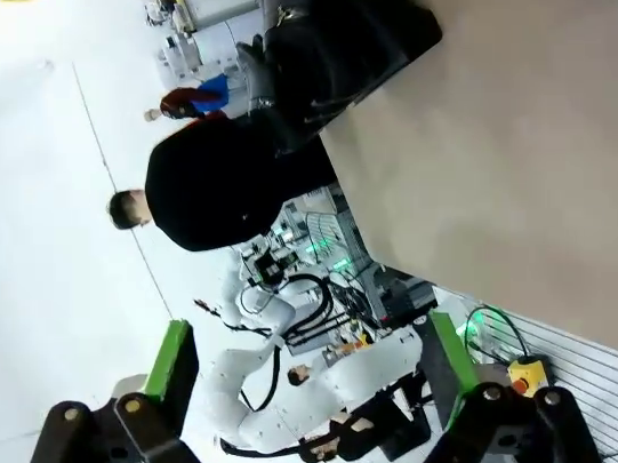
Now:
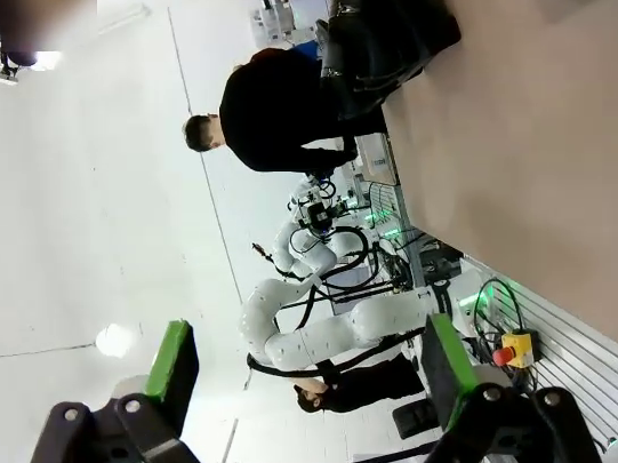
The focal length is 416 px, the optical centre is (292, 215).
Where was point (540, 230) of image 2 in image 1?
[586, 265]
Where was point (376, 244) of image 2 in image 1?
[326, 278]
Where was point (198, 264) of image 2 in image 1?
[140, 324]
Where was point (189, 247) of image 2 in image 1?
[127, 308]
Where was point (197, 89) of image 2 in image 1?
[110, 142]
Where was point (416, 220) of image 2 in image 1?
[379, 256]
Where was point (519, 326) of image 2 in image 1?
[522, 352]
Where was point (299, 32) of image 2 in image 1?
[207, 67]
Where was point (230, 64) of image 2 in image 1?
[140, 112]
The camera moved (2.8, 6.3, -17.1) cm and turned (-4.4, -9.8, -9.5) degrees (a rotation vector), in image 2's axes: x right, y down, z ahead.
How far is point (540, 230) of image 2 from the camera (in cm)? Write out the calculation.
Same point in image 1: (586, 265)
Lens distortion: too large to triangulate
Depth by eye: about 47.4 cm
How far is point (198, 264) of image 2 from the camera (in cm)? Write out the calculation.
Same point in image 1: (140, 324)
Lens distortion: too large to triangulate
Depth by eye: about 506.0 cm
